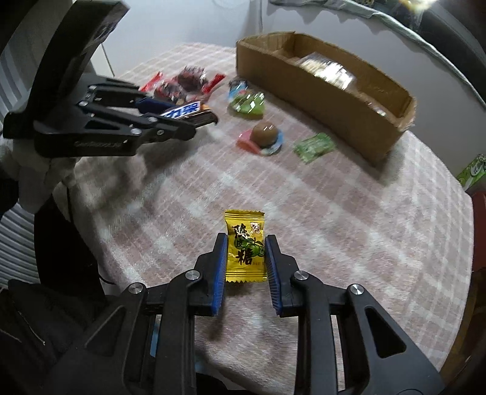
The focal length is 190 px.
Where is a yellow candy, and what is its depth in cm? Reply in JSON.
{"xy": [244, 246], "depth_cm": 11.2}
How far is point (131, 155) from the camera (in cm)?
11.2
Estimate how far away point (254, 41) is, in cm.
23.1
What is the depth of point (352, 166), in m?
0.181
